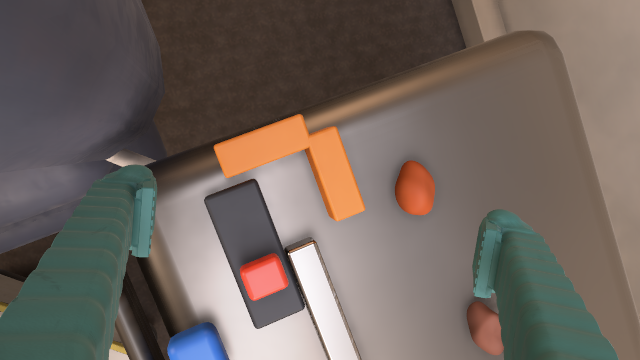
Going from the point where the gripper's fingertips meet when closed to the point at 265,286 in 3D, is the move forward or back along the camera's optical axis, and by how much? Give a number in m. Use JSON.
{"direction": "forward", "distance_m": 0.119}

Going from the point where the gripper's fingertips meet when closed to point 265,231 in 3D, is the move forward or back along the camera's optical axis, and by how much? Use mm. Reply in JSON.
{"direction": "forward", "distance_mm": 141}

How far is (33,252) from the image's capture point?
4.745ft

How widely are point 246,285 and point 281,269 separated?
0.032 metres

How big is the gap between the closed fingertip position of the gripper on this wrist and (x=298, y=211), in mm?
171

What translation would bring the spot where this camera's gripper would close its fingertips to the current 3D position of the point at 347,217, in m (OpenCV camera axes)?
(0.026, 0.006, 0.135)

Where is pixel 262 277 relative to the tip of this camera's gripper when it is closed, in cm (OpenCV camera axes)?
(-4.7, 5.5, 11.8)

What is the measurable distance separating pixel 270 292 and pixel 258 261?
28mm

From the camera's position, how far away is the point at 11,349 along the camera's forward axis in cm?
9.6

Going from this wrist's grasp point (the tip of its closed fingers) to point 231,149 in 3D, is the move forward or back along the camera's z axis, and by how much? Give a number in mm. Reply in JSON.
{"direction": "forward", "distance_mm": 110}

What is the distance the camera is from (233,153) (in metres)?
0.412

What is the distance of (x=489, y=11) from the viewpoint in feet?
5.065

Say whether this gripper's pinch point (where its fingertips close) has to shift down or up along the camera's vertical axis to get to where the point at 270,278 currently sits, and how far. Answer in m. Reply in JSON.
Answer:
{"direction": "down", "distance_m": 0.056}

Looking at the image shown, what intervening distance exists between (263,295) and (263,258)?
0.031 metres

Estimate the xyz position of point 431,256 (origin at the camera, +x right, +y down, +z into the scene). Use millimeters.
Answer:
(113, 78, 502)

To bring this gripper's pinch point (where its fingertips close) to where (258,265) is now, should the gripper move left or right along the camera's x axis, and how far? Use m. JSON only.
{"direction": "left", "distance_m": 0.050}

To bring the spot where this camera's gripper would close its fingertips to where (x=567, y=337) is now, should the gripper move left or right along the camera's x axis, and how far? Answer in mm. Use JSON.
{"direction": "right", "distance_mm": 70}

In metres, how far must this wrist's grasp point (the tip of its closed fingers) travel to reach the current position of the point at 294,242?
0.176

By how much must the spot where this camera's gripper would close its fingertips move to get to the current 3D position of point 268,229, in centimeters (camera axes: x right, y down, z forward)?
(-4.4, 1.7, 14.1)

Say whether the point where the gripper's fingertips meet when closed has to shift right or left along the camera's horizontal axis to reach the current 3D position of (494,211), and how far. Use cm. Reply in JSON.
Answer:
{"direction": "right", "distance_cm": 10.4}
